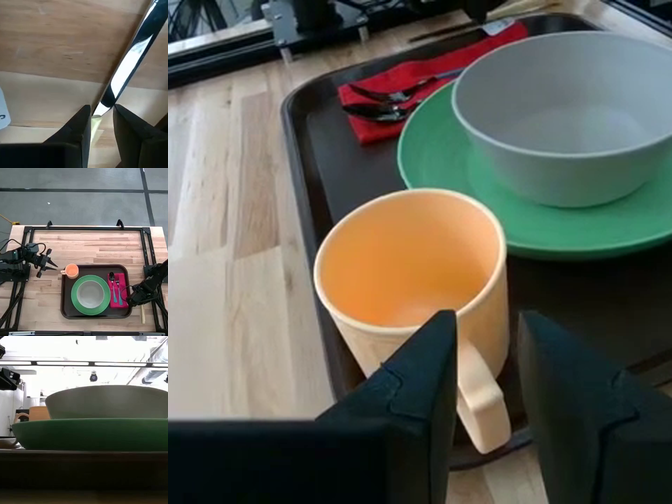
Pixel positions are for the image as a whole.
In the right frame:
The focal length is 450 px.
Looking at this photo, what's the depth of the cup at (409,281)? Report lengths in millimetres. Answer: About 265 mm
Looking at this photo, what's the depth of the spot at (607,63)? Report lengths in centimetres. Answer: About 36.1 cm
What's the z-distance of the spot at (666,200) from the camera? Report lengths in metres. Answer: About 0.311 m
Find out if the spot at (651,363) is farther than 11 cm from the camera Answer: Yes
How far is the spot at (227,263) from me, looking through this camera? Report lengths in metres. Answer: About 0.367 m
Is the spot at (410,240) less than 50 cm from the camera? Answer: Yes
